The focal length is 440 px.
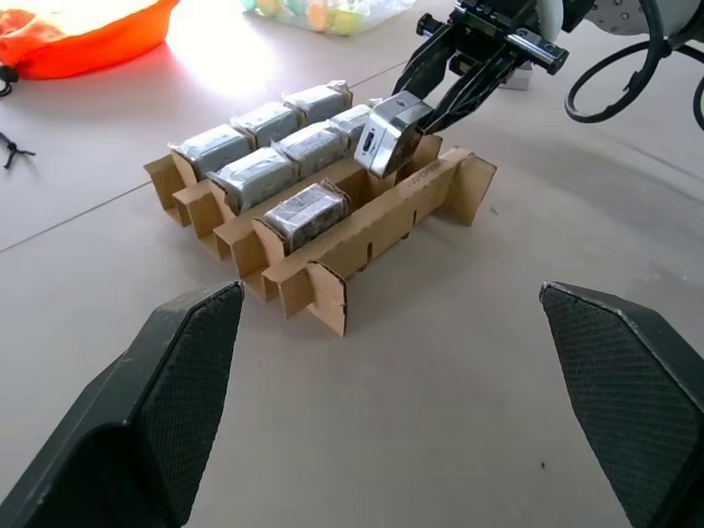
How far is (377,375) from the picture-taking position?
222mm

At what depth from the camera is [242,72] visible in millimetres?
456

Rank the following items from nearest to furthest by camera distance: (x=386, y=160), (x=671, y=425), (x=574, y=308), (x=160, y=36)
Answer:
1. (x=671, y=425)
2. (x=574, y=308)
3. (x=386, y=160)
4. (x=160, y=36)

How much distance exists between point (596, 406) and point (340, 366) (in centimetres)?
15.6

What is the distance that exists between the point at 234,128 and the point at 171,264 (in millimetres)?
103

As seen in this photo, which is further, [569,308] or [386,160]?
[386,160]

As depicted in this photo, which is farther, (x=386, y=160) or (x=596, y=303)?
(x=386, y=160)

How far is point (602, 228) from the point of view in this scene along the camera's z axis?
12.31 inches

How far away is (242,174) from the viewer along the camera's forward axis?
0.256 meters

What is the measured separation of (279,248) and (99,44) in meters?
0.357

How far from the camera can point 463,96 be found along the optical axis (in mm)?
252

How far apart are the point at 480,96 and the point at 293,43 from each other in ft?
1.091

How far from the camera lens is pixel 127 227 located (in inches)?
11.43

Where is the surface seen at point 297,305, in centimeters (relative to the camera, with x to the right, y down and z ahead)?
(-3.0, 2.2, 23.9)

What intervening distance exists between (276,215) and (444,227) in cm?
12.9

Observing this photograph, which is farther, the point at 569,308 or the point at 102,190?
the point at 102,190

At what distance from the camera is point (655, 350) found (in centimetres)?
6.6

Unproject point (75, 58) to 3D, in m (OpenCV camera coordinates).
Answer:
(-0.273, -0.205, 0.422)

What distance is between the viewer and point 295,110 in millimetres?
317

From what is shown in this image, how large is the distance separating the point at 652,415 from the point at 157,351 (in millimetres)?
76

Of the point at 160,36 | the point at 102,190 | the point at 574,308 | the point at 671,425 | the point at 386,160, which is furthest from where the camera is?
the point at 160,36

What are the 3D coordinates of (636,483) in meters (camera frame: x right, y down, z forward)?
(0.046, 0.035, 0.069)

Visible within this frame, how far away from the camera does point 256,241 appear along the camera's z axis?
0.251m
